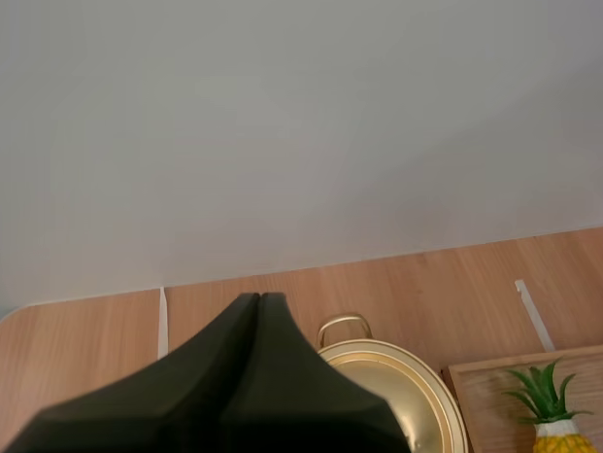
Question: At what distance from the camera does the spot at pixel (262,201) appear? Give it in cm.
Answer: 36

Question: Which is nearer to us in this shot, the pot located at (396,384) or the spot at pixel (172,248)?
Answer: pot located at (396,384)

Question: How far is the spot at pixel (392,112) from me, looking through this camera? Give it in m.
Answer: 0.28

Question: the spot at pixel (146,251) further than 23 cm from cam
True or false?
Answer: True

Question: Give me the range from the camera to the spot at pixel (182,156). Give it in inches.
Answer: 12

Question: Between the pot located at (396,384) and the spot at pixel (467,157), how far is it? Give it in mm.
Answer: 221

